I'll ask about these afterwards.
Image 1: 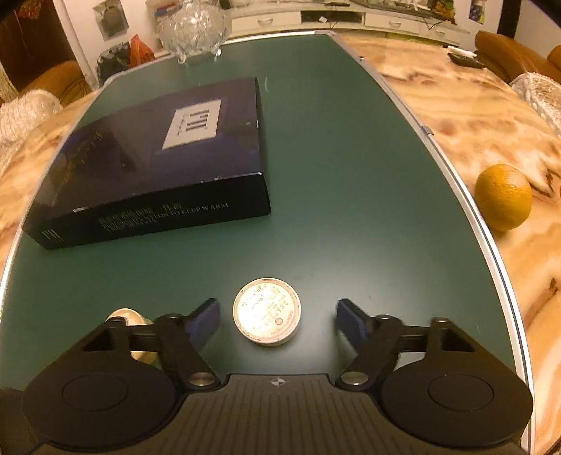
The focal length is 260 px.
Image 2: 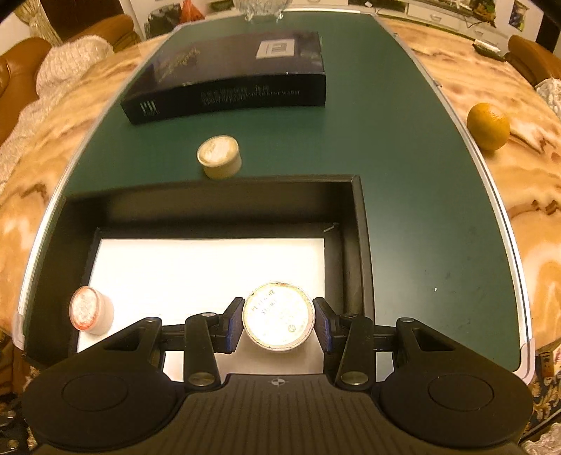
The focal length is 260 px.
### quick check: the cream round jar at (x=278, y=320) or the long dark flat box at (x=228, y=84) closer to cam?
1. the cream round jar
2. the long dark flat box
1. the cream round jar

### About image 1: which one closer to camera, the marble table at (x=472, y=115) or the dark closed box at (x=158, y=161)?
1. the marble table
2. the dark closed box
2. the dark closed box

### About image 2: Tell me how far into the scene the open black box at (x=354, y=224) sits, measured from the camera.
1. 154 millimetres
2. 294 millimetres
1. 154 millimetres

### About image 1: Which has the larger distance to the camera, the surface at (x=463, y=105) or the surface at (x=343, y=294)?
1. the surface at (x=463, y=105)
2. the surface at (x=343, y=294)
1. the surface at (x=463, y=105)

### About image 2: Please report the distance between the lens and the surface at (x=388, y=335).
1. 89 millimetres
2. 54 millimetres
1. 89 millimetres

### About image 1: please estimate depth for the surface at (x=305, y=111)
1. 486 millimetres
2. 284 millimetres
2. 284 millimetres

